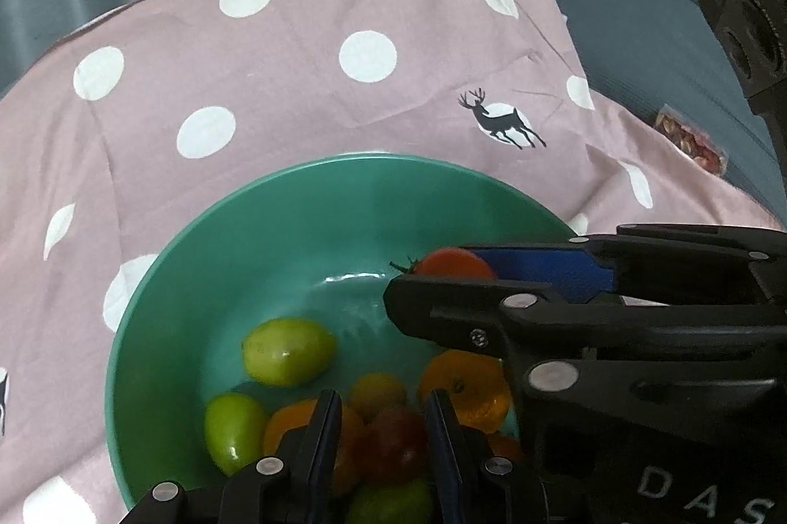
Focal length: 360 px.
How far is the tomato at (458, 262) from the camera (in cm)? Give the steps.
Actual span ≈ 2.2 cm
Opposite edges: (419, 261), (487, 264)
Span in the image = √((487 - 419)² + (264 - 261)²) = 68 px
Depth = focal length · actual span / span in the image = 360 · 2.2 / 68 = 11.6 cm
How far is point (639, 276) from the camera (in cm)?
9.0
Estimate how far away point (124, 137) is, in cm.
28.1
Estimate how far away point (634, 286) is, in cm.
9.2
